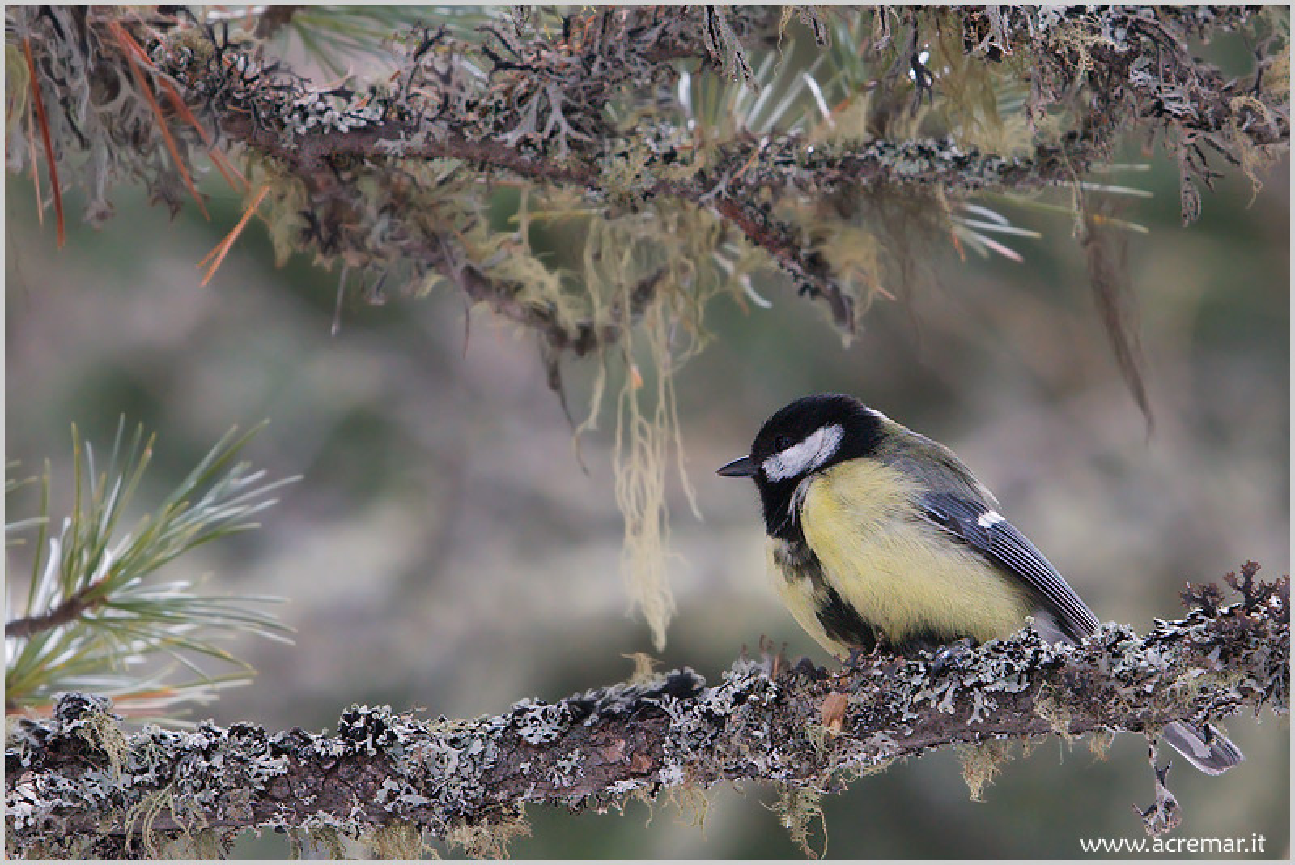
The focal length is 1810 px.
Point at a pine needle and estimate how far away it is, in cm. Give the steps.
Pixel: (46, 141)
Opposite edges: (26, 36), (62, 247)
Span in the image = √((62 - 26)² + (247 - 36)²) = 214 px
Physical span ≈ 4.4 cm
Distance from the camera = focal length × physical span / span in the image = 1810 × 4.4 / 214 = 37.2 cm
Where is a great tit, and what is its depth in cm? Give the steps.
Pixel: (904, 545)
Opposite edges: (753, 447), (1239, 758)
Span in the image = √((1239 - 753)² + (758 - 447)²) = 577 px
Physical span ≈ 13.2 cm
Distance from the camera = focal length × physical span / span in the image = 1810 × 13.2 / 577 = 41.4 cm
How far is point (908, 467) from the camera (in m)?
0.43
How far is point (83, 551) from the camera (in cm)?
39.4
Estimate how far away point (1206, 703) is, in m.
0.33
